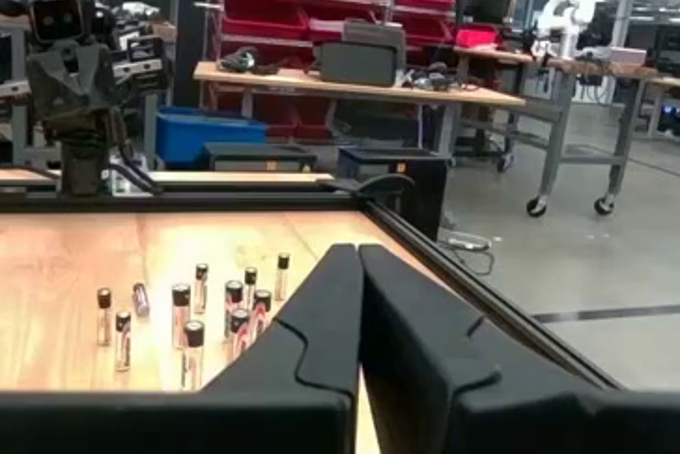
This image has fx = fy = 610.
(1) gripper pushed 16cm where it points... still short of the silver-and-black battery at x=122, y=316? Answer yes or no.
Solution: Yes
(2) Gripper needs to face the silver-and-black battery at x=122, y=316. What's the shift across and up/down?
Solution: Left by 12.9cm, down by 18.0cm
